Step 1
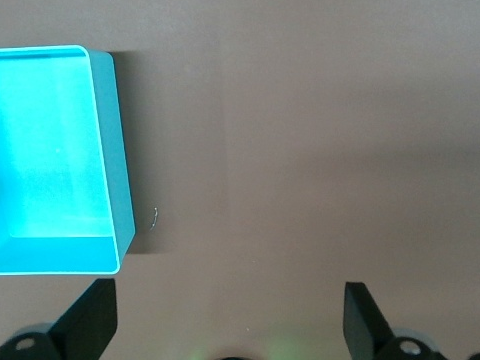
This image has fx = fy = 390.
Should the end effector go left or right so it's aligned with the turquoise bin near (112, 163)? left
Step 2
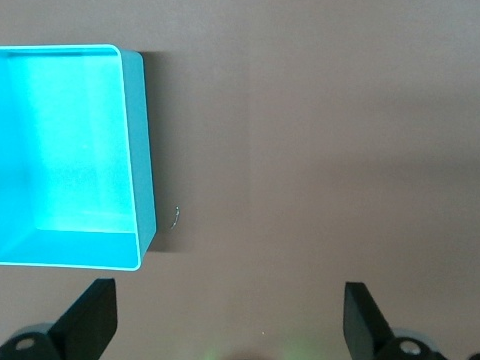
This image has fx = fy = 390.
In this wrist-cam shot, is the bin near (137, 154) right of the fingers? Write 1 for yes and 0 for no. 0
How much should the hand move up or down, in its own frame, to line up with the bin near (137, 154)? 31 millimetres up
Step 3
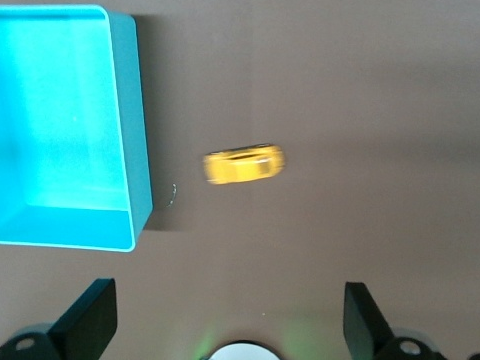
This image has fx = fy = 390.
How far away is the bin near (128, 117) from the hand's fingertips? 395 millimetres
